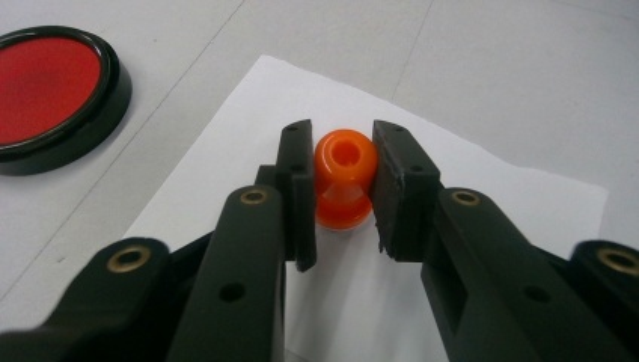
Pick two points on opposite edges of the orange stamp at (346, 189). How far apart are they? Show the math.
True span ≈ 3.3 cm
Opposite edges: (346, 128), (346, 228)
Span in pixels = 228 - 128 = 100 px
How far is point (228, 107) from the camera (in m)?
0.139
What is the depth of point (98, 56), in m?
0.136
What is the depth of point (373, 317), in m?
0.102
